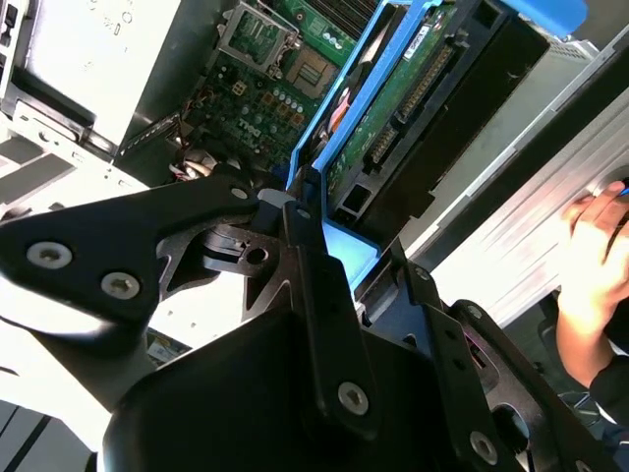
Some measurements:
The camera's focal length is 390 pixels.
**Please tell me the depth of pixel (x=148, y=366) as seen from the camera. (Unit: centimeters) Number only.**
6.8

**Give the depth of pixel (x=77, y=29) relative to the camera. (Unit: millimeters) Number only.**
257

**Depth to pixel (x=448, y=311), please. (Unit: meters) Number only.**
0.124

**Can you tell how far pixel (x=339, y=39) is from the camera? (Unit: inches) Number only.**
14.8

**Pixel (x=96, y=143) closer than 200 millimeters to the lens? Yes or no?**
no

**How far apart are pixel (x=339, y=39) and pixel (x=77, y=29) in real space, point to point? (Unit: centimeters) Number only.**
22.5

